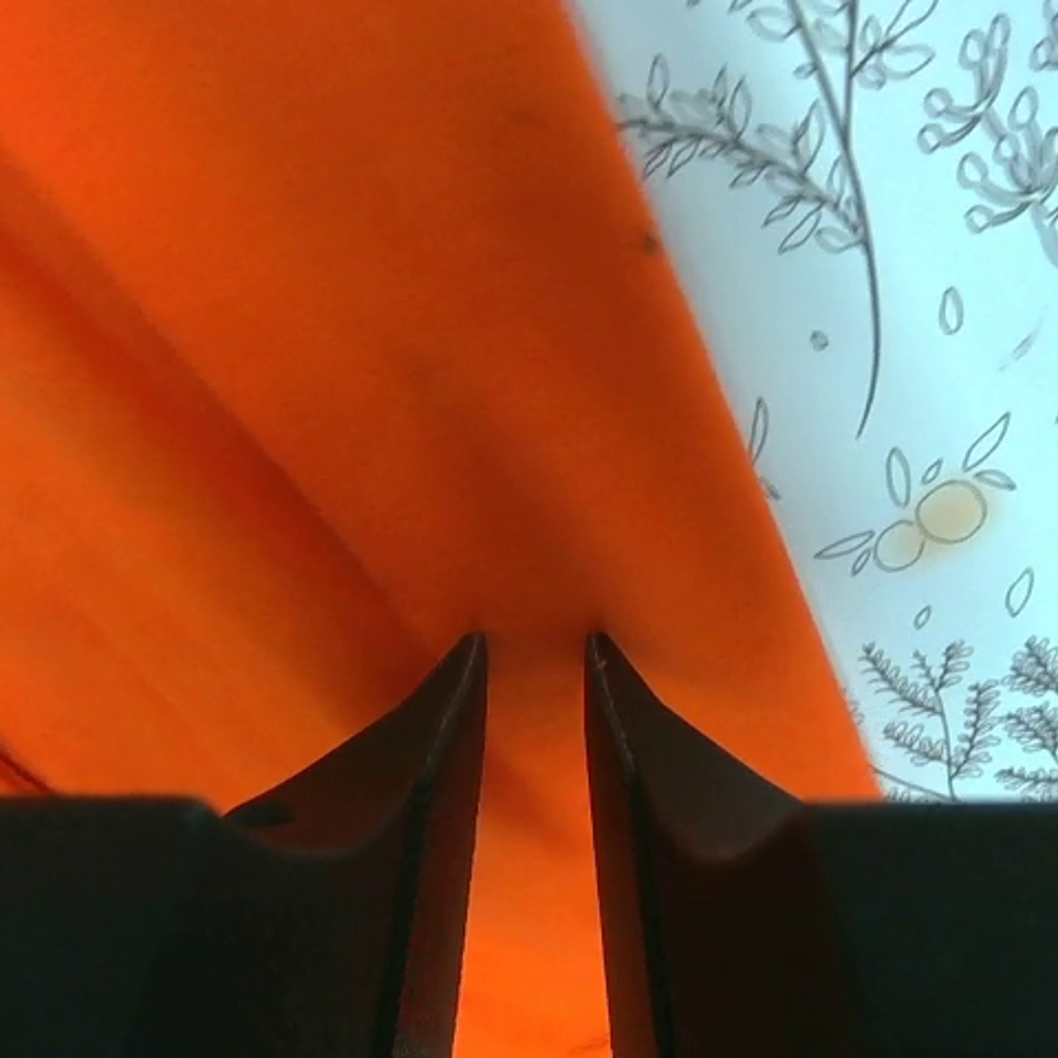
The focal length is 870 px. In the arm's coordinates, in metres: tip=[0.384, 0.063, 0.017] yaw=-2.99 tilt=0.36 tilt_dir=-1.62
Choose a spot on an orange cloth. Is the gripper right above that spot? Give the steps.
Orange cloth: pixel (272, 364)
Where the gripper would land: (531, 639)
Error right in the picture ~ -0.037 m
Error up in the picture ~ 0.049 m
Picture right, in the arm's axes = (cos(yaw), sin(yaw)) = (cos(-2.99), sin(-2.99)) = (-0.989, -0.151)
Picture up, in the arm's axes = (-sin(yaw), cos(yaw)) = (0.151, -0.989)
Move = error right * picture right + error up * picture up = -0.037 * (-0.989, -0.151) + 0.049 * (0.151, -0.989) = (0.044, -0.043) m
Target = tip + move = (0.384, 0.063) + (0.044, -0.043) = (0.428, 0.020) m
Distance to move = sqrt(0.044**2 + (-0.043)**2) = 0.062 m
Lined up (within 0.02 m)? 0.062 >= 0.02, so no
